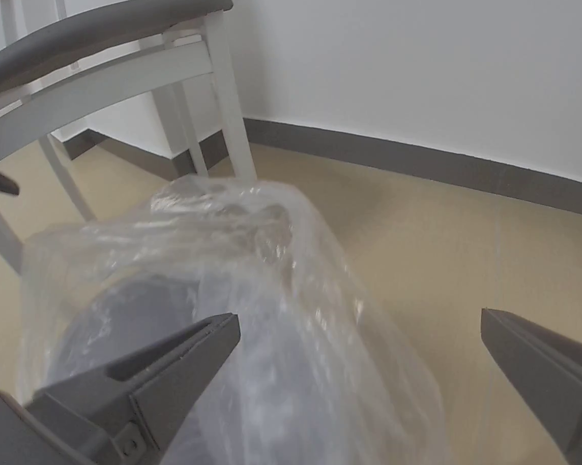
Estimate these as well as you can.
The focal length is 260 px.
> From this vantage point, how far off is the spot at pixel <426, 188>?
Approximately 58.7 centimetres.
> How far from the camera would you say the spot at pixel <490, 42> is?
Approximately 32.1 centimetres.
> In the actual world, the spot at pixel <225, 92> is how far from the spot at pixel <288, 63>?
Approximately 41.6 centimetres.
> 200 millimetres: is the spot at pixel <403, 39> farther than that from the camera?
Yes.
